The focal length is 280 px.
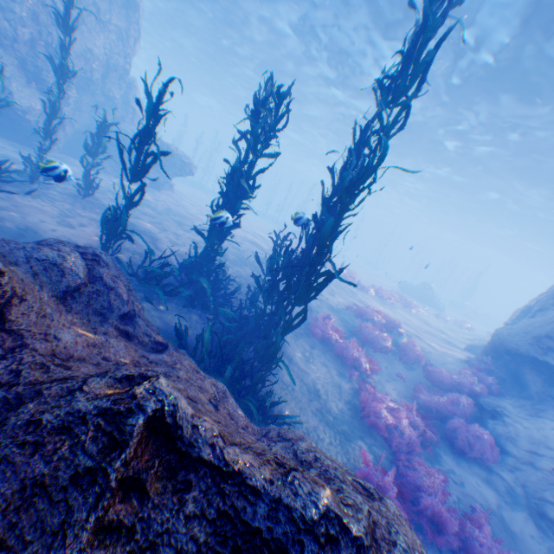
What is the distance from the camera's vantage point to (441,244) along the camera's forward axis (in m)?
78.1

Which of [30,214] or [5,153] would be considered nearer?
[30,214]

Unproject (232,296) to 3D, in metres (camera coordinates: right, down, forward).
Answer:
(-1.47, 0.64, 9.16)

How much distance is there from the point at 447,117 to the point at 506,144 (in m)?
4.35

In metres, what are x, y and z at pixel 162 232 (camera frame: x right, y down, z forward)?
(-4.19, -1.63, 10.12)

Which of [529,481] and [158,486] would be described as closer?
[158,486]

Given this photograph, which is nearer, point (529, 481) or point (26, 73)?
point (529, 481)

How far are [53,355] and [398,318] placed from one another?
15359 millimetres

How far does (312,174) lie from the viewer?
2586 inches

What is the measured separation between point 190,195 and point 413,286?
25.4 m

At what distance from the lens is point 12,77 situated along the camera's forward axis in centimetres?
1080

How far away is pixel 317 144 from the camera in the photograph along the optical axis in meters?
39.6

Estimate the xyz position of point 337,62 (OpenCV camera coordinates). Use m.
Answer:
(4.06, -14.45, 18.69)

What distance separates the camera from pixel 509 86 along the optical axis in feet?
45.4

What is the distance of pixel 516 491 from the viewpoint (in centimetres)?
695

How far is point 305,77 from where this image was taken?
22.6 metres

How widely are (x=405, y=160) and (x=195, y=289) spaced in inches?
1200

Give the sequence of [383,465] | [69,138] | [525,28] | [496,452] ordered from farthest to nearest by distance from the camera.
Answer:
[69,138] > [525,28] > [496,452] > [383,465]

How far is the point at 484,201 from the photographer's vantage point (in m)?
30.5

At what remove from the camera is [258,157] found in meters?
6.62

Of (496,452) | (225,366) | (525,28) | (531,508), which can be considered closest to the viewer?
(225,366)

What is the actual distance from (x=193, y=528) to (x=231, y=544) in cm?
24

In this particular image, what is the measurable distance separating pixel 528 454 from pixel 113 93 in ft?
81.7
